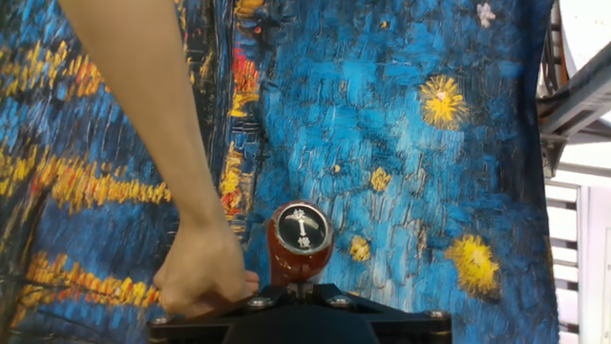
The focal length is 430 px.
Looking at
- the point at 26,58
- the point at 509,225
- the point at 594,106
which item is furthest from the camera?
the point at 26,58

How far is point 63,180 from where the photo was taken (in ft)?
1.675

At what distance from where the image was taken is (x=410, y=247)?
0.454 m

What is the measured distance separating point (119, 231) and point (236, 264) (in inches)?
7.33

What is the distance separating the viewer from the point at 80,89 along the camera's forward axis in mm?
537

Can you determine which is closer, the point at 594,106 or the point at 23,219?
the point at 594,106

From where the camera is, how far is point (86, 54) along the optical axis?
54.8cm

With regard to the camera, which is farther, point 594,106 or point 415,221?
point 415,221

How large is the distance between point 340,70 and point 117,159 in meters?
0.282

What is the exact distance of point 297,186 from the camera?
476 mm

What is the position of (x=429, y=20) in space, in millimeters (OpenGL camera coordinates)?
(141, 172, -508)

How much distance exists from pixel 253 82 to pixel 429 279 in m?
0.293

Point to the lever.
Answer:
(302, 234)

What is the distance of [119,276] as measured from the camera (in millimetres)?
478

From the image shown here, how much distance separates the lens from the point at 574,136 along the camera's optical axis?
1.523 ft

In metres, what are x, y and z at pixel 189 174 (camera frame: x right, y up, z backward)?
(-0.096, -0.005, -0.350)

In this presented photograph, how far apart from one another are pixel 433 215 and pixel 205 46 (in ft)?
1.100

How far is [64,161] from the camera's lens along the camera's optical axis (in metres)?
0.516
